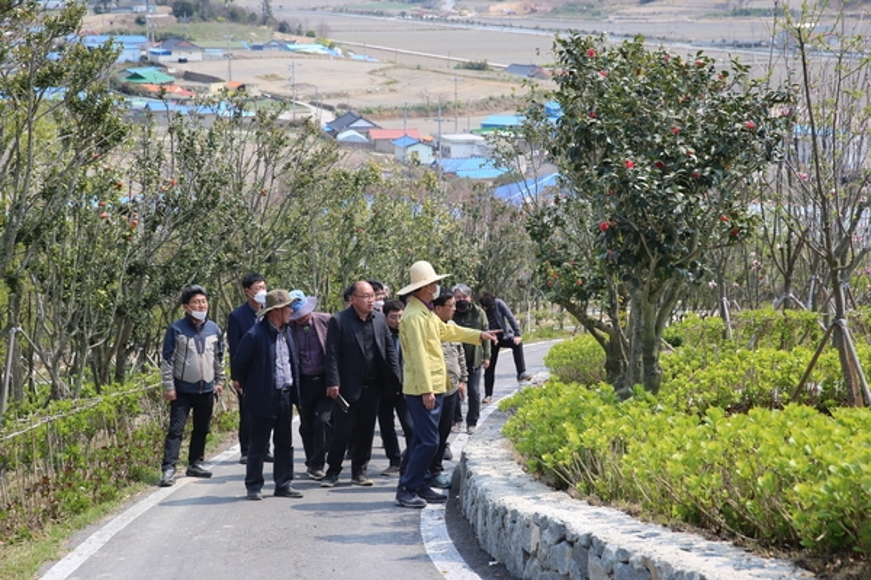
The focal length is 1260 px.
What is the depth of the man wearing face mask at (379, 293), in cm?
1327.0
